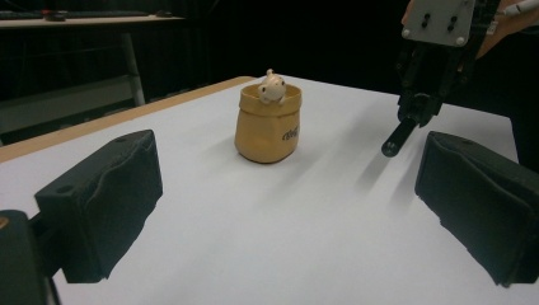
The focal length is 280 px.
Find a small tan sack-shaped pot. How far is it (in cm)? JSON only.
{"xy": [266, 139], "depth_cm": 31.4}
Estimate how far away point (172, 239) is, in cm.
22.5
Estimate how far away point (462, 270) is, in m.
0.204
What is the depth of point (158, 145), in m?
0.370
